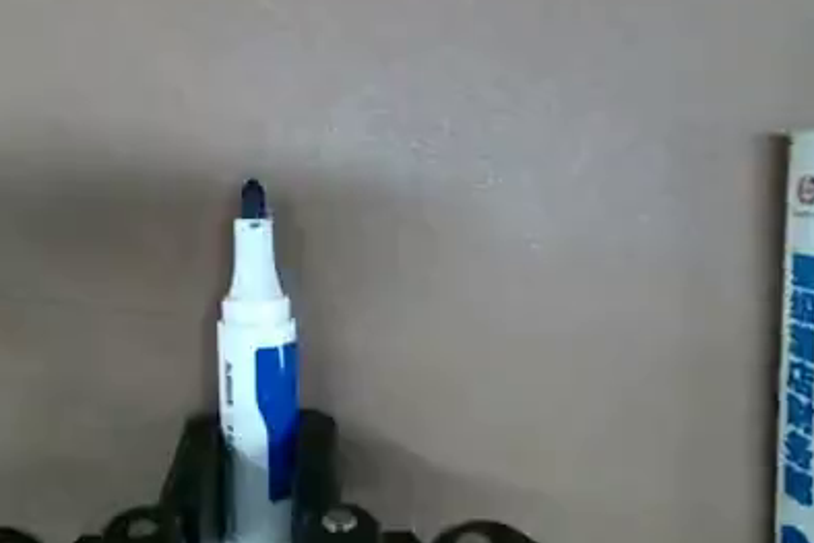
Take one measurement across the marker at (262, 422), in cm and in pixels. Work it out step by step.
True span ≈ 1.3 cm
Edges: (222, 422), (296, 422)
Apparent span = 296 − 222 = 74 px
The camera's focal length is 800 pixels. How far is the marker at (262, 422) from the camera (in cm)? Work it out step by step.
Distance from the camera = focal length × true span ÷ apparent span = 800 × 1.3 ÷ 74 = 14.1 cm
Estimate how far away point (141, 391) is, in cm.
15.6
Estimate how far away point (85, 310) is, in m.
0.155
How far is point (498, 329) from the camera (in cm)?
15.9
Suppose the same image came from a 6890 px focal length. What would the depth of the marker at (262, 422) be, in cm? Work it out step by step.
Distance from the camera = focal length × true span ÷ apparent span = 6890 × 1.3 ÷ 74 = 121.0 cm
